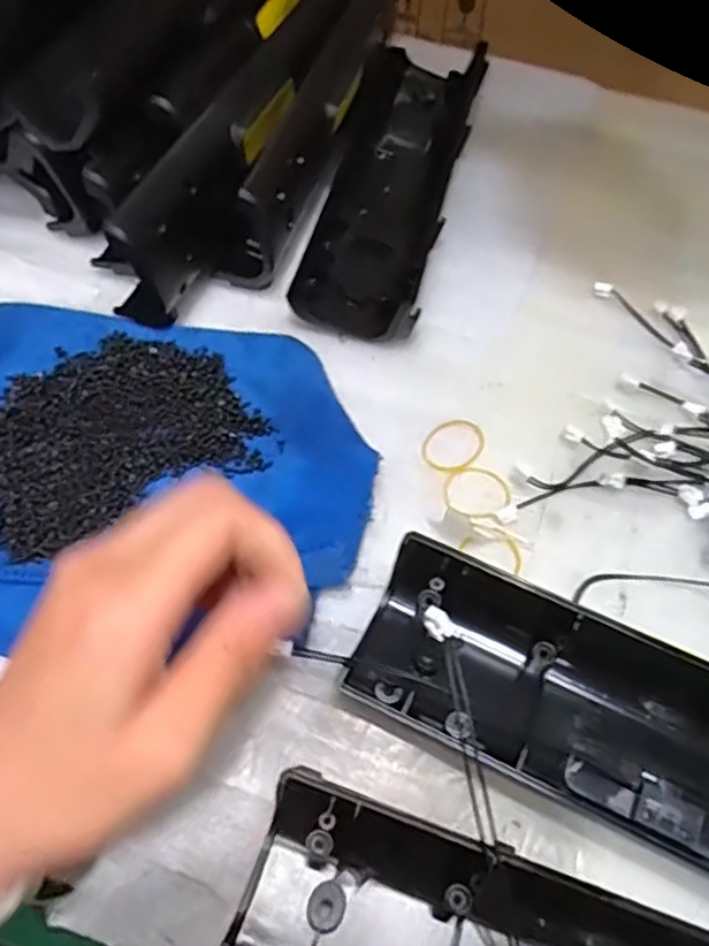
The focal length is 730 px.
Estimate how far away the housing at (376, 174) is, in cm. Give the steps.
Edges: (479, 42), (378, 341)
Physical size ≈ 19.1 cm
Size in pixels = √((479 − 378)² + (341 − 42)²) = 316 px
Distance from the camera = focal length × physical size ÷ size in pixels = 730 × 19.1 ÷ 316 = 44.1 cm
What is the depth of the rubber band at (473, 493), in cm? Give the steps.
Edges: (443, 492), (511, 492)
Physical size ≈ 3.2 cm
Size in pixels = 511 − 443 = 68 px
Distance from the camera = focal length × physical size ÷ size in pixels = 730 × 3.2 ÷ 68 = 34.4 cm
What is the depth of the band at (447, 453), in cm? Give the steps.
Edges: (421, 446), (484, 446)
Physical size ≈ 3.1 cm
Size in pixels = 484 − 421 = 63 px
Distance from the camera = focal length × physical size ÷ size in pixels = 730 × 3.1 ÷ 63 = 35.9 cm
